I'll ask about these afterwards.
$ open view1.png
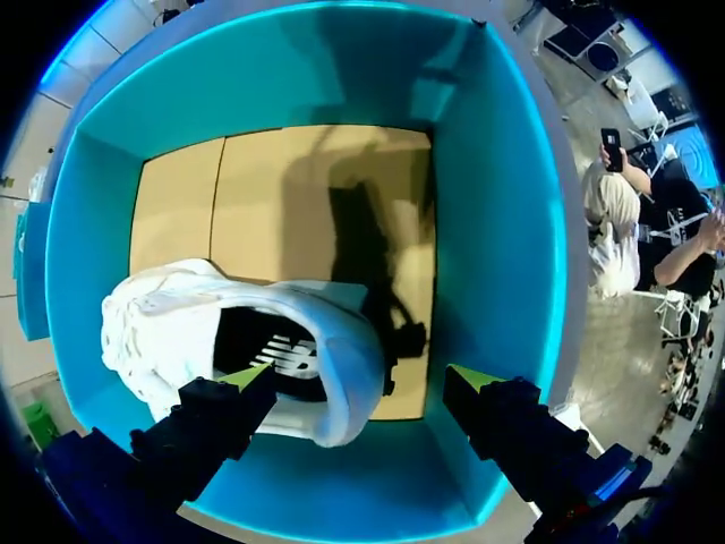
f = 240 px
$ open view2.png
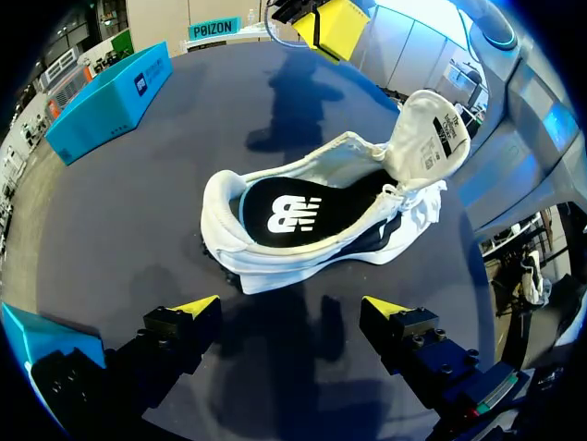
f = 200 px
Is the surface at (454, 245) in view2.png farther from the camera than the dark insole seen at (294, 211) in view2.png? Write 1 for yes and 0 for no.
1

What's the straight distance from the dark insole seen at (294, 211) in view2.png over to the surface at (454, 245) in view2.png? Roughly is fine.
28 centimeters

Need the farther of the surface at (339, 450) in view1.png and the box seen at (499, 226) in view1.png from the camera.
the surface at (339, 450) in view1.png

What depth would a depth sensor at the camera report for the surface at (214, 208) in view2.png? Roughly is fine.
10 centimeters

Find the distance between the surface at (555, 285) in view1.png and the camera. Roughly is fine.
7 centimeters

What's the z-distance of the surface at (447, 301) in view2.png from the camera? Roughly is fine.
20 centimeters

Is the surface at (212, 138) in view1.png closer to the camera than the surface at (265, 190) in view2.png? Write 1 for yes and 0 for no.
0

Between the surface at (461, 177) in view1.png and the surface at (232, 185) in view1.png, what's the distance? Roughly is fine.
20 centimeters

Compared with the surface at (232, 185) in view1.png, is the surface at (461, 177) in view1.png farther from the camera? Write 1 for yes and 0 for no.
0

